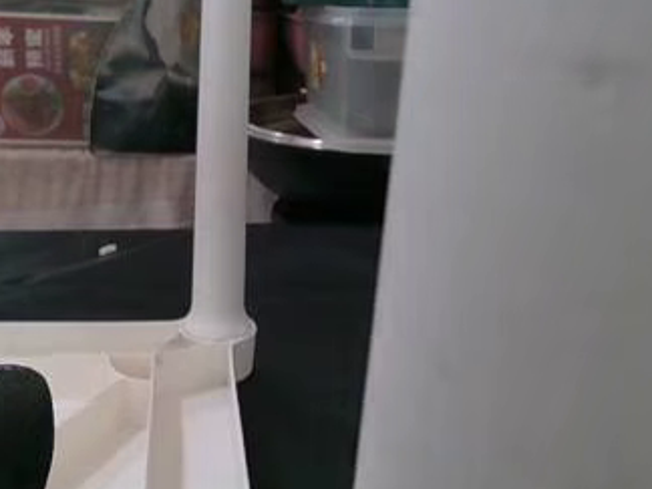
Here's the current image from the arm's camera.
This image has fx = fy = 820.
The direct distance between the surface at x=97, y=170 and the surface at x=35, y=214 works out to 11.2 centimeters.
The distance from the camera to the surface at x=218, y=413 is 48.0 centimeters.
The distance between the camera and the surface at x=21, y=403 comes out to 8.7 centimeters.
The z-distance from the camera to the surface at x=97, y=170 is 113.3 centimeters.
